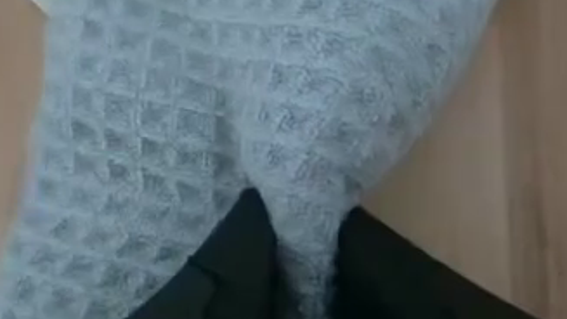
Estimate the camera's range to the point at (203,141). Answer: 113 millimeters, roughly.
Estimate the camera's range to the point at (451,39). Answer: 105 millimeters, roughly.
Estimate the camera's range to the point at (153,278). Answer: 112 millimeters, roughly.
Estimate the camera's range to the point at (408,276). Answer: 72 millimeters, roughly.
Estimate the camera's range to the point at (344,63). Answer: 98 millimeters, roughly.
